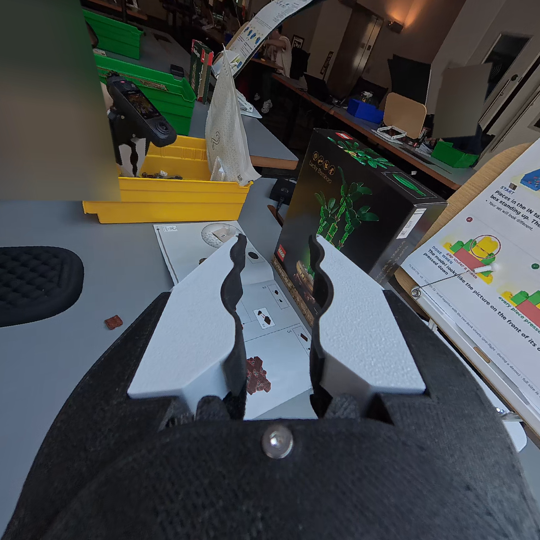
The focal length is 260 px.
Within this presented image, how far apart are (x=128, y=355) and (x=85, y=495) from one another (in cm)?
3.2

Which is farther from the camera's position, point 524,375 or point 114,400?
point 524,375

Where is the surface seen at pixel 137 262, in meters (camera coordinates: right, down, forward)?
(-0.218, -0.015, 0.444)

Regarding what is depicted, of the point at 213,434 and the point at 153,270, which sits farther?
the point at 153,270

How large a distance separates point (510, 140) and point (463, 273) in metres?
4.584

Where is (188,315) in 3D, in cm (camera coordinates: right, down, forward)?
(-2.6, 1.4, 8.6)

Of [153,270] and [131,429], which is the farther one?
[153,270]

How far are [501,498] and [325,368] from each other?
0.127ft

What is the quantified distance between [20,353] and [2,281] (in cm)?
10.5

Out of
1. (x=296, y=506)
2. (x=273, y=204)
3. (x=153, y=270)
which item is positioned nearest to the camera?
(x=296, y=506)

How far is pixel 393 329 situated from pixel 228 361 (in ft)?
0.161

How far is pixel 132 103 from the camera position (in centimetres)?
41.5

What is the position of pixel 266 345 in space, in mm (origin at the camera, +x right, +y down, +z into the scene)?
(-3, 110, 395)

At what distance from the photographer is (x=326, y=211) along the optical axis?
35.5cm

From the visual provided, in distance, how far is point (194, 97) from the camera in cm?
67.1

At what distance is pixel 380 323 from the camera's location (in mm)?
80

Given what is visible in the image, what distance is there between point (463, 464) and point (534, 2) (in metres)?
5.435

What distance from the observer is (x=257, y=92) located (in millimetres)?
3818

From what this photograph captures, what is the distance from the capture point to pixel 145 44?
1.522 m

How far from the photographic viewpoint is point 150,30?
1965 millimetres

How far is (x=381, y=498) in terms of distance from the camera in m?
0.044

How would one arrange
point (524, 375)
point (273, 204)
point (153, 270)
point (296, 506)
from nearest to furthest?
point (296, 506) → point (524, 375) → point (153, 270) → point (273, 204)

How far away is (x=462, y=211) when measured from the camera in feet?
1.092
